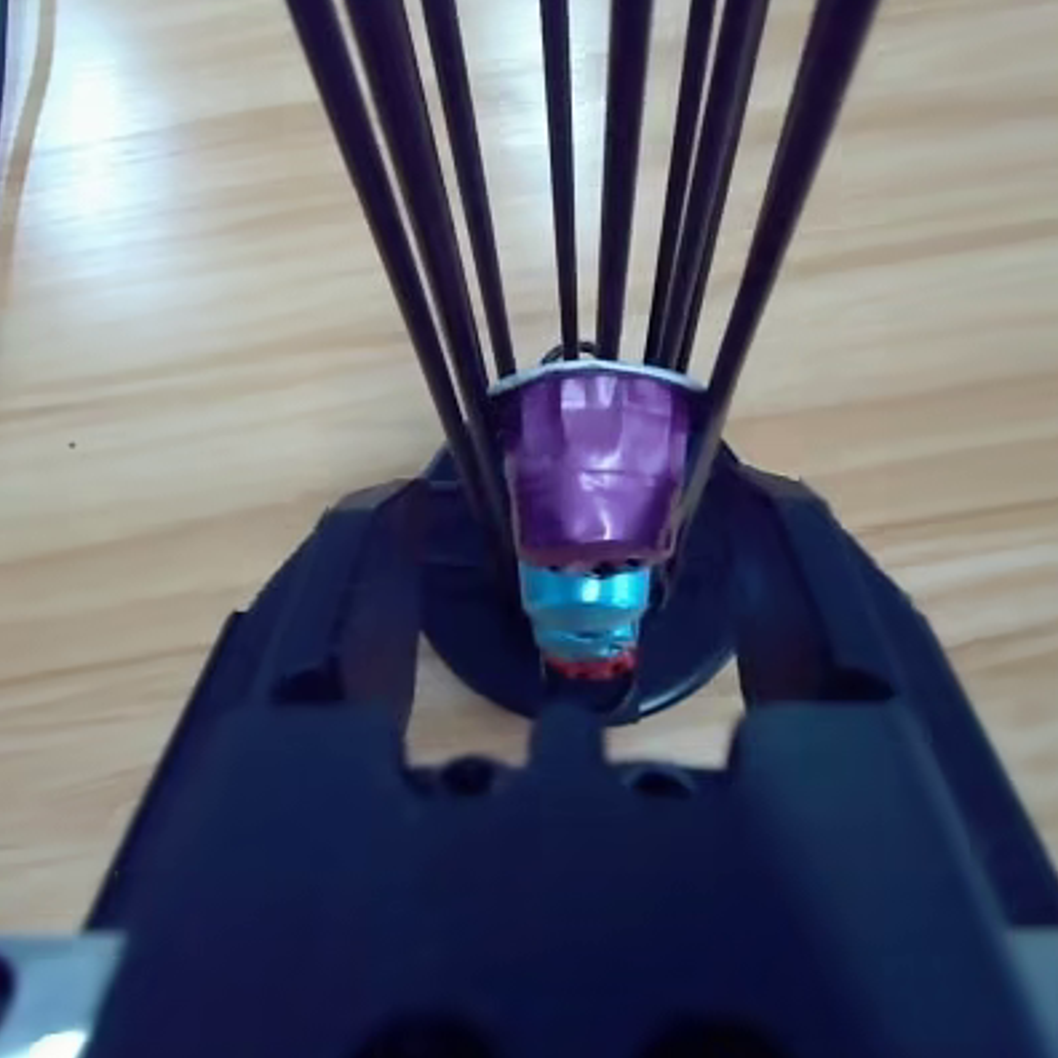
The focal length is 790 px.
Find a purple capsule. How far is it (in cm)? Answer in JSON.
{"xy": [591, 431], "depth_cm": 10.7}
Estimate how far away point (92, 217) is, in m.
0.29
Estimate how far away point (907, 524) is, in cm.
24.8
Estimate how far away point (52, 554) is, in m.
0.25
